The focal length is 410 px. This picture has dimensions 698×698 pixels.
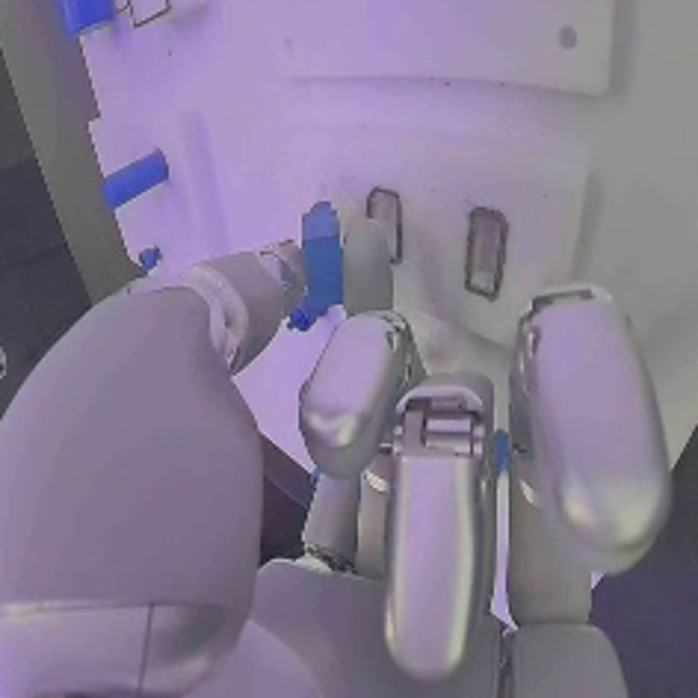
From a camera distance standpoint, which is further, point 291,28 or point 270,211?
point 270,211

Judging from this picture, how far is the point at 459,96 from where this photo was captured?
0.105 meters

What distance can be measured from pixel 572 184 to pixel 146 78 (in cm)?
22.4

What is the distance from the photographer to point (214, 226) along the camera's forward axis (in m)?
0.214

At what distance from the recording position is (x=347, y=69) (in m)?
0.115

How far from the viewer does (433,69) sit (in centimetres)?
9.9

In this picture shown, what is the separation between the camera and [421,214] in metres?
0.126

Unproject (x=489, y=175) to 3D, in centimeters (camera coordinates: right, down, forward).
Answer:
(4.0, -3.8, 10.6)

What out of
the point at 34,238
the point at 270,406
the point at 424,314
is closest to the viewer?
the point at 424,314

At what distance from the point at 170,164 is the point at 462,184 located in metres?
0.167

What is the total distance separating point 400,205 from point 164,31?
0.150 metres

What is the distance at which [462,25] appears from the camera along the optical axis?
8.9 centimetres

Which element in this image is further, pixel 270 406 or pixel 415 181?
pixel 270 406

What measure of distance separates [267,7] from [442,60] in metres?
0.069

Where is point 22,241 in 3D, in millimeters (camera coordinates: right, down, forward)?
(-871, -237, 822)

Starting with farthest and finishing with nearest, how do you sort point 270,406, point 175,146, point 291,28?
point 270,406, point 175,146, point 291,28

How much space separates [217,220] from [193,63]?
72 mm

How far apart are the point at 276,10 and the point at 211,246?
0.407ft

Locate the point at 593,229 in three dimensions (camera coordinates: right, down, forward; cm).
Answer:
(6.8, -2.6, 9.9)

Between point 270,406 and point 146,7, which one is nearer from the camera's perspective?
point 146,7

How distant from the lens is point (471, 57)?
92 mm

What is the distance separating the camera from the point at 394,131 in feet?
0.395

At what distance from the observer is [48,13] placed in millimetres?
246
